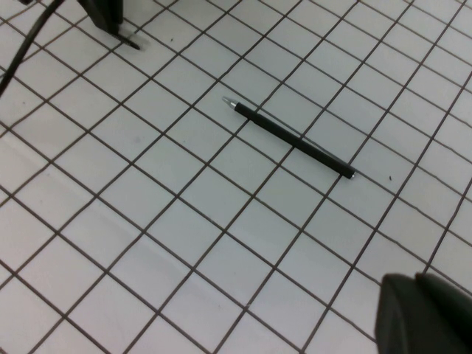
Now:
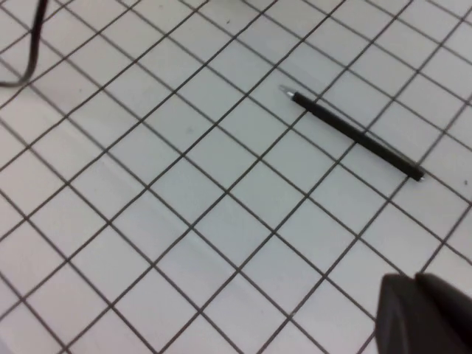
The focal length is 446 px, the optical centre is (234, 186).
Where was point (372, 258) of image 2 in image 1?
[316, 250]
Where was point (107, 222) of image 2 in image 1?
[55, 232]
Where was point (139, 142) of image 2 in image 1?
[86, 152]
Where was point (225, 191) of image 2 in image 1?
[175, 195]
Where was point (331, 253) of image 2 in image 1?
[279, 248]
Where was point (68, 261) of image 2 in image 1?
[16, 275]
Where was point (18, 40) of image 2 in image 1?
out of view
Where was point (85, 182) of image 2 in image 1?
[30, 194]
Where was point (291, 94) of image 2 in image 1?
[234, 104]
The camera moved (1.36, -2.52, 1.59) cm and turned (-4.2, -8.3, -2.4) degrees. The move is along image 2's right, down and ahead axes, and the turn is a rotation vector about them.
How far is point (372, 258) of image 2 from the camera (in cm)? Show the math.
Same point in image 1: (316, 250)
Lens distortion: small
Corrected for the turn = (316, 250) rotated by (4.2, 8.3, 2.4) degrees = (382, 224)
Shift in y = 224 - 258 = -34 px
Pixels from centre = 224 - 186 = 38 px
Depth = (focal length * move down - pixels from centre * move ahead) / shift = (446 * (-2.52) - 38 * 1.59) / (-34) = (-1123.92 - 60.42) / (-34) = -1184.34 / (-34) = 34.8 cm
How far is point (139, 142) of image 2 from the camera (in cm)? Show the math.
Same point in image 1: (86, 152)
Lens distortion: small
Corrected for the turn = (86, 152) rotated by (4.2, 8.3, 2.4) degrees = (156, 116)
Shift in y = 116 - 142 = -26 px
Pixels from centre = 116 - 186 = -70 px
Depth = (focal length * move down - pixels from centre * move ahead) / shift = (446 * (-2.52) - (-70) * 1.59) / (-26) = (-1123.92 - (-111.3)) / (-26) = -1012.62 / (-26) = 38.9 cm
